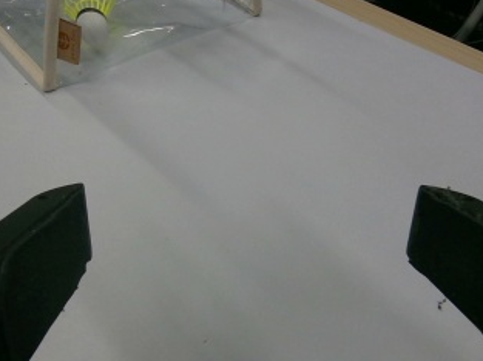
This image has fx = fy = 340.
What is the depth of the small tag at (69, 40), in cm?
25.9
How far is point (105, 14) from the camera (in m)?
0.308
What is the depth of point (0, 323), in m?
0.056
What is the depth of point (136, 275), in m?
0.190
